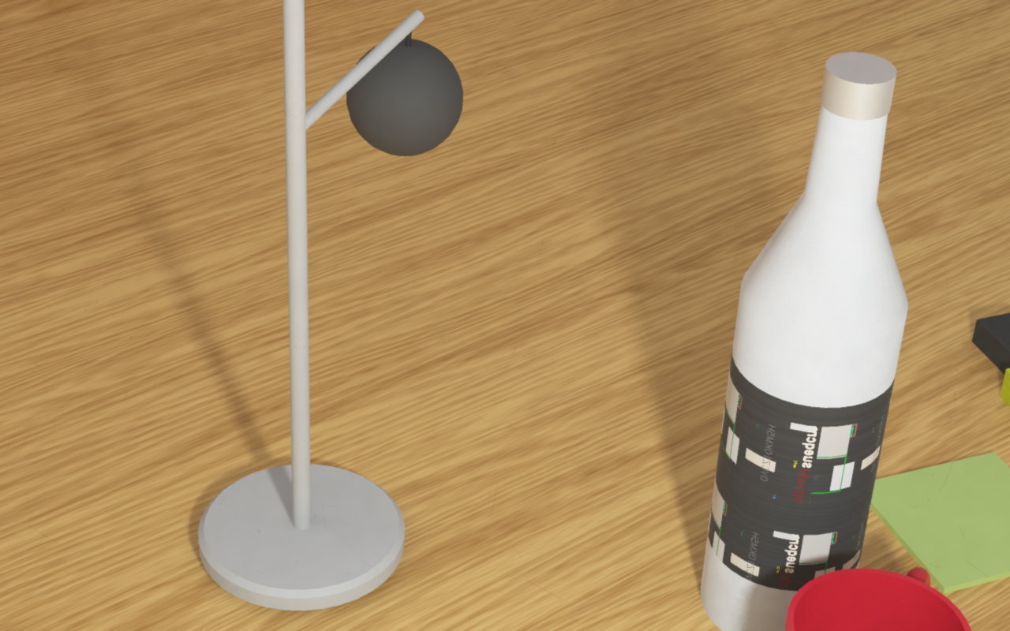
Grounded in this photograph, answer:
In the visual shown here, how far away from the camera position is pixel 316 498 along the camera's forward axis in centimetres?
102.9

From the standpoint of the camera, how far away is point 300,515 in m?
1.002

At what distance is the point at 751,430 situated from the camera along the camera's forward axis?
90.9cm

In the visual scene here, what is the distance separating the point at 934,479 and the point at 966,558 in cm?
6.6

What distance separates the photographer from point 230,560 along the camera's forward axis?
3.233 ft

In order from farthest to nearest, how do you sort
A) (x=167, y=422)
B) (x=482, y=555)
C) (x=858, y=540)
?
(x=167, y=422), (x=482, y=555), (x=858, y=540)

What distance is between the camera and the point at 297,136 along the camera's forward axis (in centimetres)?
87.9

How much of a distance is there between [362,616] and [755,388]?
0.763ft

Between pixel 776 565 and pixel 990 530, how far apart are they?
0.555 ft

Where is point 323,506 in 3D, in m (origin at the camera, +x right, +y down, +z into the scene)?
(-0.094, 0.100, 1.023)

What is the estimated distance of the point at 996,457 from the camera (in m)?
1.102

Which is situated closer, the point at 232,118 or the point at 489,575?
the point at 489,575

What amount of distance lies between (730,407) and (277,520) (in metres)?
0.249

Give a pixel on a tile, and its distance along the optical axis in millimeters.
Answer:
(952, 519), 1054 millimeters

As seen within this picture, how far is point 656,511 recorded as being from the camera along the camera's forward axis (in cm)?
105.4

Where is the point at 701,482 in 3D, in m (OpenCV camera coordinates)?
(0.108, 0.091, 1.077)

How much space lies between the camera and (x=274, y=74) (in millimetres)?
1456

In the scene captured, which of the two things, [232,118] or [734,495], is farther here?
[232,118]
